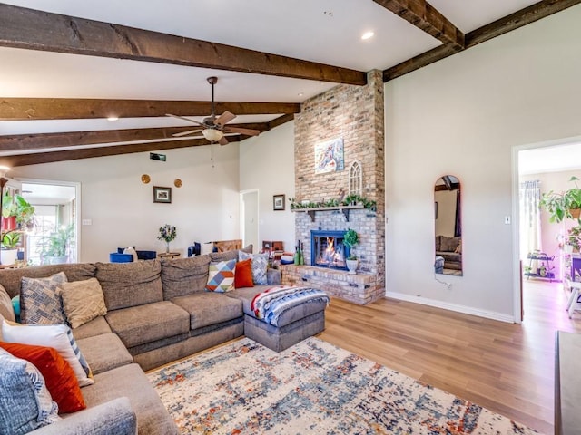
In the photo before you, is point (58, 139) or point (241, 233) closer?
point (58, 139)

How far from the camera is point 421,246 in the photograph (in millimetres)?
4484

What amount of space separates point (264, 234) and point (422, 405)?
5650mm

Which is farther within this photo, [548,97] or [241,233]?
[241,233]

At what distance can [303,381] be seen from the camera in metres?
2.32

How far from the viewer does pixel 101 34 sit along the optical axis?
2477 mm

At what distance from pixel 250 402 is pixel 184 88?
3960mm

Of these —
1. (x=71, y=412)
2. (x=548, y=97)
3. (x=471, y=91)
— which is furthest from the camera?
(x=471, y=91)

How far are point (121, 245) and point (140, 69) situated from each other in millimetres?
4324

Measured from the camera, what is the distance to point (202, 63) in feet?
10.1

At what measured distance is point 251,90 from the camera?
4629 mm

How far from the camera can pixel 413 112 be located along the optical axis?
15.0 feet

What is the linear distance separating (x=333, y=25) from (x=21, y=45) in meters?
2.96

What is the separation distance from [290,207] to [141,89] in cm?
372

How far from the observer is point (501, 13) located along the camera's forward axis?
136 inches

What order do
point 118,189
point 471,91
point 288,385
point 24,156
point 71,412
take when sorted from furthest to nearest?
1. point 118,189
2. point 24,156
3. point 471,91
4. point 288,385
5. point 71,412

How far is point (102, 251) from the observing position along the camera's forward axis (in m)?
5.96

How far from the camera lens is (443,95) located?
13.8ft

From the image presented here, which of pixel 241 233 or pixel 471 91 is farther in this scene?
pixel 241 233

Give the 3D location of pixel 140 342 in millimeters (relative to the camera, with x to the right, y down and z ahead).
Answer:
(-1311, 1089, 2438)

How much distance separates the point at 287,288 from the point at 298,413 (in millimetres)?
1432

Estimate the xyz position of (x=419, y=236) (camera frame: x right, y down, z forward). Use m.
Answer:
(2.08, 0.30, 4.50)

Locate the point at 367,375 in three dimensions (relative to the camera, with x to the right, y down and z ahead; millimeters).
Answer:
(658, 1359, 2396)
